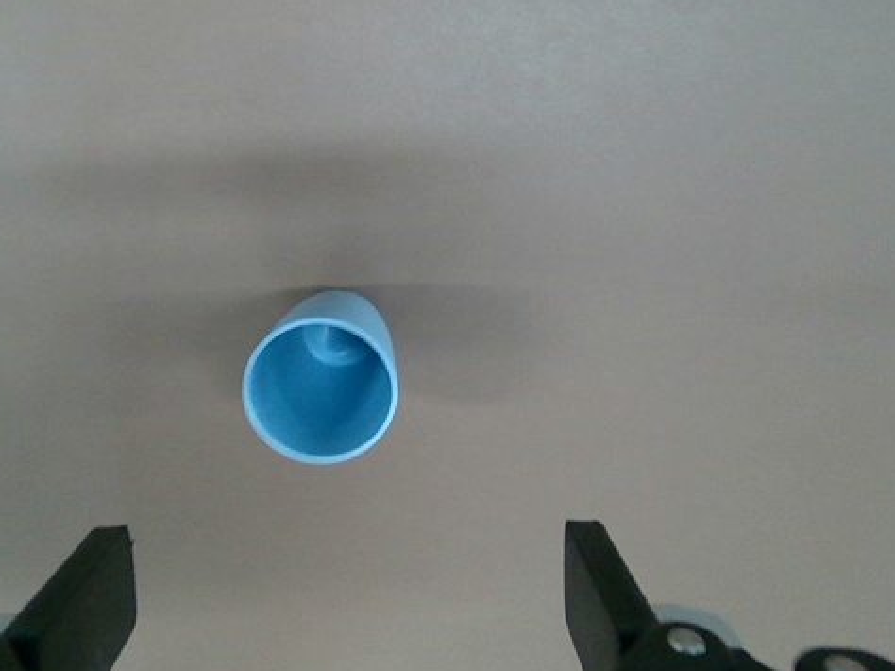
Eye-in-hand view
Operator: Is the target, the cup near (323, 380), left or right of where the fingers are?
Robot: Left, that's it.
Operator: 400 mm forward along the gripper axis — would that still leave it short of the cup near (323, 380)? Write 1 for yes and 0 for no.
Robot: 0
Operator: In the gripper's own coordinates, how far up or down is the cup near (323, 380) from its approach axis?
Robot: It's 44 mm down in the gripper's frame.
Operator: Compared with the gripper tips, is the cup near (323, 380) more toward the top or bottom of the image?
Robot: The cup near (323, 380) is closer to the top edge than the gripper tips.
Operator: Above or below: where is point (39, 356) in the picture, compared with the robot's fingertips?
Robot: Point (39, 356) appears above the robot's fingertips in the picture.
